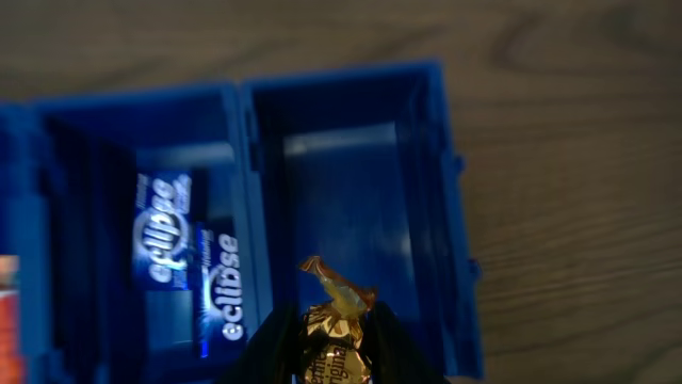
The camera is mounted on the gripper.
Q1. Say the depth of the gold foil-wrapped candy at <334, 309>. Answer in a sentence.
A1. The camera is 8.6 centimetres from the gold foil-wrapped candy at <334, 309>.

Q2. Say the depth of the spot at <466, 65>. Answer in a sentence.
A2. The camera is 26.1 centimetres from the spot at <466, 65>.

Q3. Say the depth of the spot at <304, 353>. Answer in a sentence.
A3. The camera is 6.9 centimetres from the spot at <304, 353>.

